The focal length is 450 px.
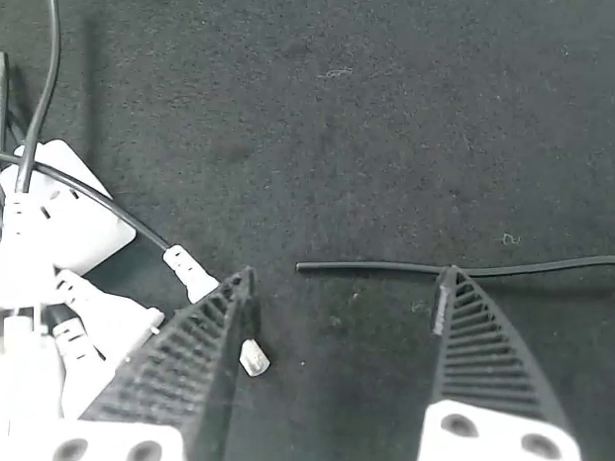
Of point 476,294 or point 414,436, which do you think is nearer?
point 476,294

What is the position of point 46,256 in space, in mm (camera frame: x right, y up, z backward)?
(-87, -9, -149)

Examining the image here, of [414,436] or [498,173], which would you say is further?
[498,173]

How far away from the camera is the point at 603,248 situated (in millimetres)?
174

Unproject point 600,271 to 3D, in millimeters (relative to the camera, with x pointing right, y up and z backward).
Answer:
(110, -15, -171)

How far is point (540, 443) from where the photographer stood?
7.6 cm

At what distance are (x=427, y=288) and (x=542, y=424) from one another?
0.092 meters

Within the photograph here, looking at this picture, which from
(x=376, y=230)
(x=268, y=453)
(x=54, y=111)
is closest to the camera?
(x=268, y=453)

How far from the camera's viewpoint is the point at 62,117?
0.654 ft

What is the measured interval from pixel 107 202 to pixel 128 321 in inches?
1.69

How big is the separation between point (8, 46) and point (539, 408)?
260 mm

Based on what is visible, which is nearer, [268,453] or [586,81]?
[268,453]

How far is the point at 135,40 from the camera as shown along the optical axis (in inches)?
8.46

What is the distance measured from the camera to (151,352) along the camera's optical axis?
96 millimetres

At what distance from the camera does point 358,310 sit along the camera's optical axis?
0.549 feet

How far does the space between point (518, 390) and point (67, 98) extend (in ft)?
0.687

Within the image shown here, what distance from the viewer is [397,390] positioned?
0.158 metres

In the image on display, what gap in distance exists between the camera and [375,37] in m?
0.212

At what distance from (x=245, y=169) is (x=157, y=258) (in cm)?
5.1

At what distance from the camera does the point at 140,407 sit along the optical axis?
8.4cm

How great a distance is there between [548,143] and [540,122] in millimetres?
11

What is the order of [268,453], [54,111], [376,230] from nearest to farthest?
[268,453], [376,230], [54,111]

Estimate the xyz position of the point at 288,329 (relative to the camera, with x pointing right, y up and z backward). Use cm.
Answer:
(-0.7, -3.6, -16.5)
